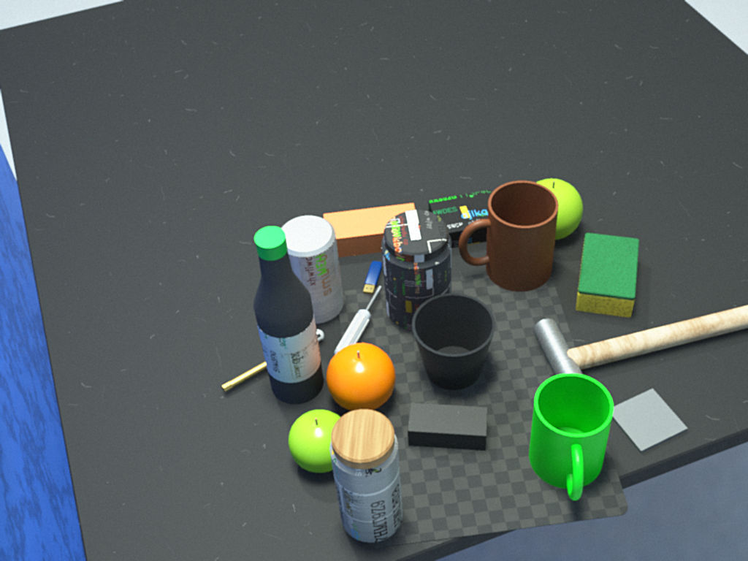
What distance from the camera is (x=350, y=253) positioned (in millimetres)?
1234

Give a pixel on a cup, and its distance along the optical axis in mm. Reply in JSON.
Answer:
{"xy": [453, 335], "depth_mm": 1111}

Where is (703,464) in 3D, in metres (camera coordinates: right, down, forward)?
(0.589, 0.330, 1.739)

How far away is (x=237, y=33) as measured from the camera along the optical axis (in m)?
1.608

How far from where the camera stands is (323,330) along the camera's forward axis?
3.790 feet

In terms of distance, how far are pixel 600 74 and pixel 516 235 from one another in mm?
479

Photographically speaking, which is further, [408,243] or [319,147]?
[319,147]

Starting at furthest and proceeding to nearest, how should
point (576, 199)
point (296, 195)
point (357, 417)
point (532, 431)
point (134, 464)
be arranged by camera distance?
point (296, 195) → point (576, 199) → point (134, 464) → point (532, 431) → point (357, 417)

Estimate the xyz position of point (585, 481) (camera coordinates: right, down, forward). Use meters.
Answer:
(0.214, 0.204, 0.986)

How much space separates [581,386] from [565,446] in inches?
2.86

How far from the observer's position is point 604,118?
1.398 metres

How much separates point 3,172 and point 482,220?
99.5 cm

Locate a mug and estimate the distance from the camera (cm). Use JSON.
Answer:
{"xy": [571, 415], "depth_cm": 101.9}

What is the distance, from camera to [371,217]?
1236mm

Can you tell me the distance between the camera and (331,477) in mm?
1017

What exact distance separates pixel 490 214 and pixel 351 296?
0.652ft

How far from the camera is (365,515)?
3.010 ft

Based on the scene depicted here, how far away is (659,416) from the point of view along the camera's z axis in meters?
1.039

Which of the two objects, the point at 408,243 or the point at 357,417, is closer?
the point at 357,417
